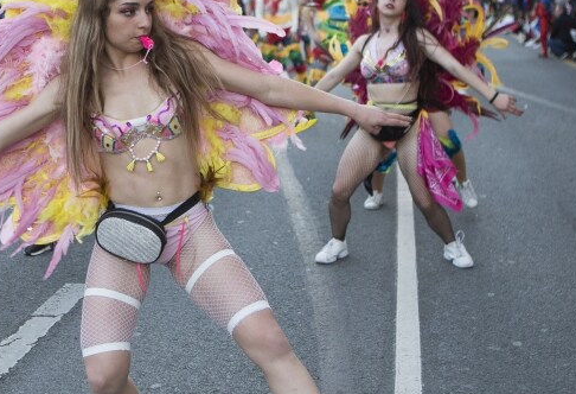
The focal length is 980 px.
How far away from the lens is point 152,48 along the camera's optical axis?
3.29 meters

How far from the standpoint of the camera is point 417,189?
6.08 metres

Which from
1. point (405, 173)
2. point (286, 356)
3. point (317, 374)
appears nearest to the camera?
point (286, 356)

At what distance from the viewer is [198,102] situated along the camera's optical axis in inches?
135

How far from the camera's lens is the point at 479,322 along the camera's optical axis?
5.21 m

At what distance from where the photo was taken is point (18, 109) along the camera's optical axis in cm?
345

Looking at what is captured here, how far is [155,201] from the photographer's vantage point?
3.27 m

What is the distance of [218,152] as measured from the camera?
3549 mm

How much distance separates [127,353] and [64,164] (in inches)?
29.4

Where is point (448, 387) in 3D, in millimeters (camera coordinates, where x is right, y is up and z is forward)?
(693, -826, 4340)

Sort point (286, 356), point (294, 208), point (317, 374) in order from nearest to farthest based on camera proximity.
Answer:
point (286, 356), point (317, 374), point (294, 208)

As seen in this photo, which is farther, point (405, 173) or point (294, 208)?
point (294, 208)

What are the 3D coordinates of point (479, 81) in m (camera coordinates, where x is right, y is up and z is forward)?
(1.05, 0.64, 5.53)

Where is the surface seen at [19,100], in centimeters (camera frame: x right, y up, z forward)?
(-96, 35, 345)

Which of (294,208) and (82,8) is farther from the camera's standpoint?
(294,208)

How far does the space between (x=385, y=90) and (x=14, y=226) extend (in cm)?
328

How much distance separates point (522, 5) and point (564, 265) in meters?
26.9

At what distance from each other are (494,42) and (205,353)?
3770 mm

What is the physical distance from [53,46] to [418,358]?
2320 millimetres

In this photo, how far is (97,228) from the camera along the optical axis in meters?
3.27

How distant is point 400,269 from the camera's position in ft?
20.3

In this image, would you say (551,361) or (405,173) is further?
(405,173)

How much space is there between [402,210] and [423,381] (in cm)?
356
